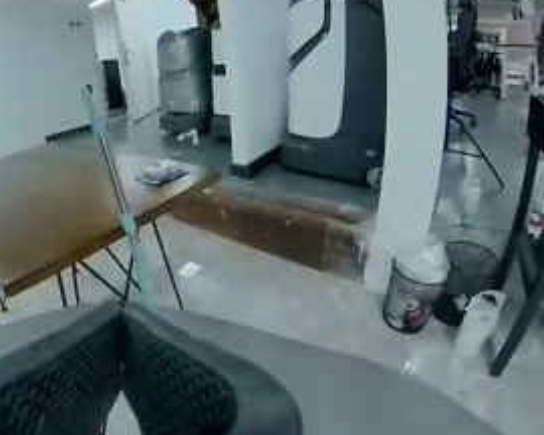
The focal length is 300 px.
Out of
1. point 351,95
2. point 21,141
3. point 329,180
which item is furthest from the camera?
point 21,141

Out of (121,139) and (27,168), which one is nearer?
(27,168)

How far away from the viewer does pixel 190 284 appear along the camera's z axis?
1505 mm

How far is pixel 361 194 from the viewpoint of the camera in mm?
1697

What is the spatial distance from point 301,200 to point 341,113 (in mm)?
488

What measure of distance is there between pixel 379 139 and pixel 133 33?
140.61 inches

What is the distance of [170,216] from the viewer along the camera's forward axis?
6.685 ft

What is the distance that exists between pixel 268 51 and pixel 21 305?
2033 millimetres

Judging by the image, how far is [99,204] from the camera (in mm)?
614

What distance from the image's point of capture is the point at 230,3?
1.370 meters

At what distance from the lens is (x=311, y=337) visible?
1293 mm

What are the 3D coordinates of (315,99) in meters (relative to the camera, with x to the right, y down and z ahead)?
(0.260, -0.612, 1.653)

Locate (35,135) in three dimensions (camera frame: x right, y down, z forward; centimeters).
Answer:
(-268.7, -89.2, 269.8)

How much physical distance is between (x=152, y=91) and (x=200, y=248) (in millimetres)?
3458

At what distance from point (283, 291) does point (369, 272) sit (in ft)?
1.288

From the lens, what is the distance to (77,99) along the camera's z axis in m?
3.101

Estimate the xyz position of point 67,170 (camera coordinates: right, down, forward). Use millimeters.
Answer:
(-637, -134, 810)

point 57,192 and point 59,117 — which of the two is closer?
point 57,192

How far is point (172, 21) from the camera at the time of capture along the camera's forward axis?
13.508 ft

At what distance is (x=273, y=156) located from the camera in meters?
2.082

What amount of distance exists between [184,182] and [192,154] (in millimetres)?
1712

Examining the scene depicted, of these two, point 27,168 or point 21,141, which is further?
point 21,141

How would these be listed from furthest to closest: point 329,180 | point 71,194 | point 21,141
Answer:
point 21,141, point 329,180, point 71,194
